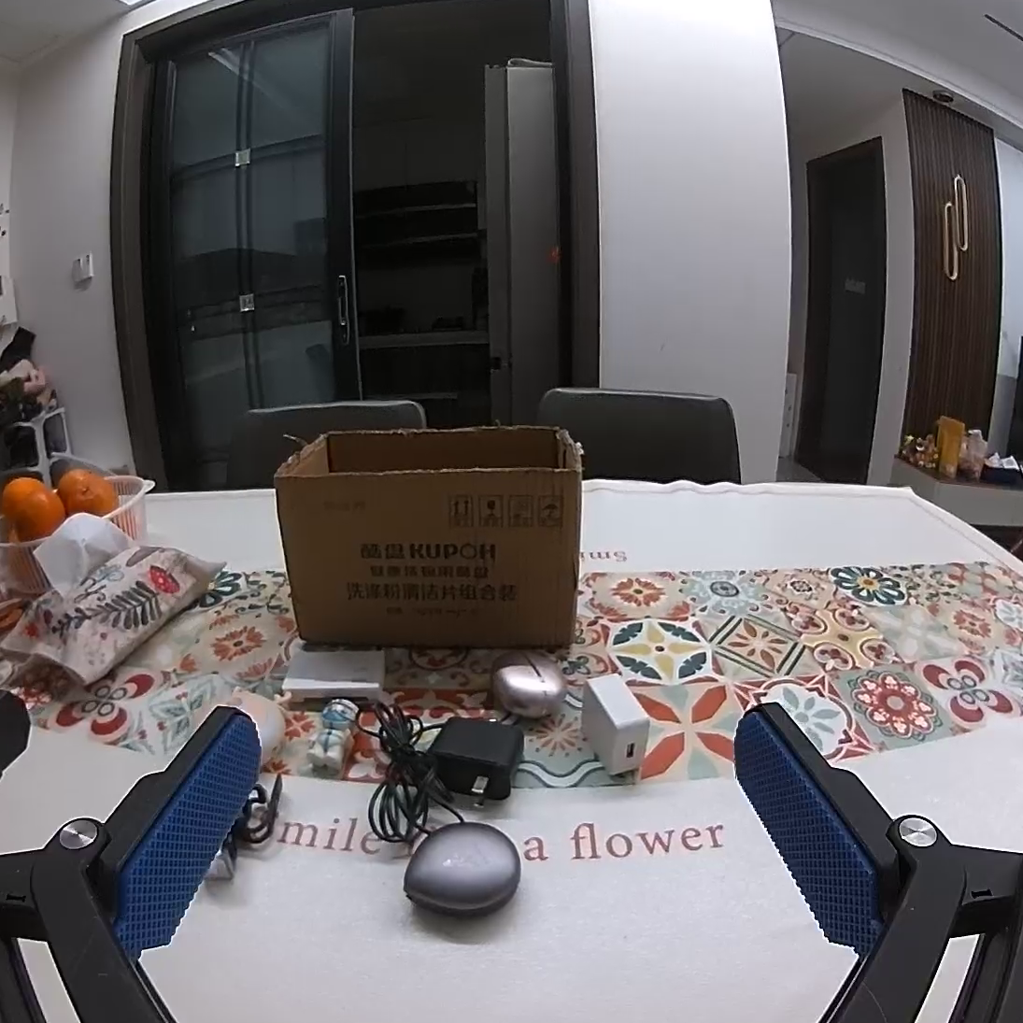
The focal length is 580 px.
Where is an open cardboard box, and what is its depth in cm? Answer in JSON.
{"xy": [431, 547], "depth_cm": 42.0}
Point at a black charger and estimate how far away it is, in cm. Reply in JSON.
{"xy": [477, 757], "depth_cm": 31.4}
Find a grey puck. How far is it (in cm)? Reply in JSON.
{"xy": [463, 869], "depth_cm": 24.5}
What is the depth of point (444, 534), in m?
0.416
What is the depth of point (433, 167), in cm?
297.0
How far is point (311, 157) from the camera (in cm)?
141.2
